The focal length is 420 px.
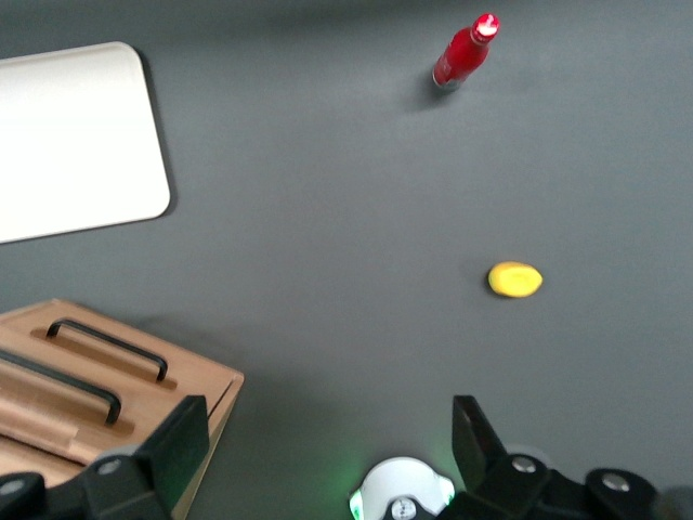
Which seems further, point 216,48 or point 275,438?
point 275,438

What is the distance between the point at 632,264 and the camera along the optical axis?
714mm

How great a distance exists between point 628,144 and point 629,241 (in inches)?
6.37

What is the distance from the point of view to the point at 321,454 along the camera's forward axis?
74.6 centimetres

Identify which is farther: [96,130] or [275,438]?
[275,438]

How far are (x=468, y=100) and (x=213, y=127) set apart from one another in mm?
413

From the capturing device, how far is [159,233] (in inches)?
27.01

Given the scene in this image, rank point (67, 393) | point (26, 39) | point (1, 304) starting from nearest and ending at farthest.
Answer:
point (67, 393), point (26, 39), point (1, 304)

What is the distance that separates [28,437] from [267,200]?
0.43 m

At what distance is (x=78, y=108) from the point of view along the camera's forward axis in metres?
0.66

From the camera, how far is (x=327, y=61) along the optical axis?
65.9cm

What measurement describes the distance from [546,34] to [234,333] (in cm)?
70.8

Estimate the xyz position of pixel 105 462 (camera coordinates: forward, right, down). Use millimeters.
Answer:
(98, -58, 48)

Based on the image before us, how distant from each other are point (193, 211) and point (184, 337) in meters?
0.21

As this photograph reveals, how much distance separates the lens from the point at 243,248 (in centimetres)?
69.4

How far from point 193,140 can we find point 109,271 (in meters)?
0.26

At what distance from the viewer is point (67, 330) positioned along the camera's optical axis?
57.0 centimetres

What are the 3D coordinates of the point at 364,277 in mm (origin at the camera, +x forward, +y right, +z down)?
(706, 21, 30)

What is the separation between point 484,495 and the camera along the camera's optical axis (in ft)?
0.27

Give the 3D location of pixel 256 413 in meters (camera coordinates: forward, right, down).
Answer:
(0.732, -0.168, 0.269)

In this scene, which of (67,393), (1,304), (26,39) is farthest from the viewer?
(1,304)

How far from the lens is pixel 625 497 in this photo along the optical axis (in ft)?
0.28

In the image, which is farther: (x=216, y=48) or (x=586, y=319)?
(x=586, y=319)
